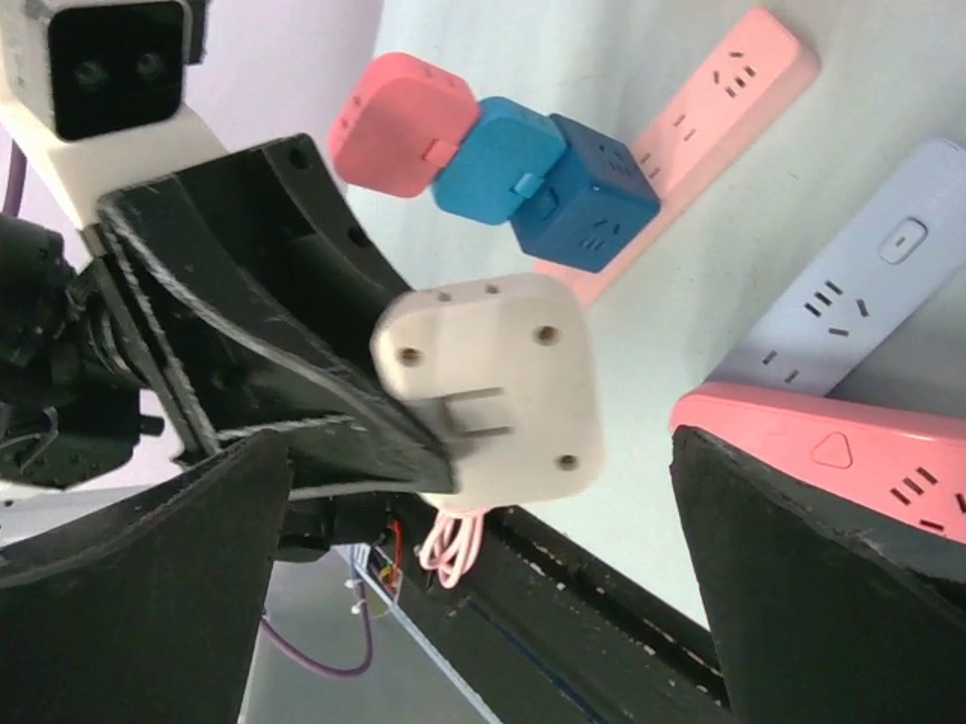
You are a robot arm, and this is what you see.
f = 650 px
Q1. If an object sitting exactly at the photo's centre swapped places with the white plug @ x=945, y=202, which way would that object move, left or right?
[1] left [2] right
A1. [2]

Q2. If the wrist camera rolled 180 degrees about its lens axis, on which side of the white plug would the blue cube socket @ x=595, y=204 appear, left or right?
[1] right [2] left
A2. [1]

